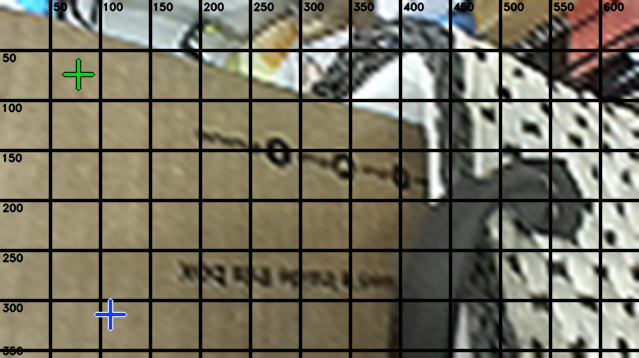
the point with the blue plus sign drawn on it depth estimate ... 164 mm
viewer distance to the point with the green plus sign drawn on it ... 183 mm
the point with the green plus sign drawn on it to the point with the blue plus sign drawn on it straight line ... 97 mm
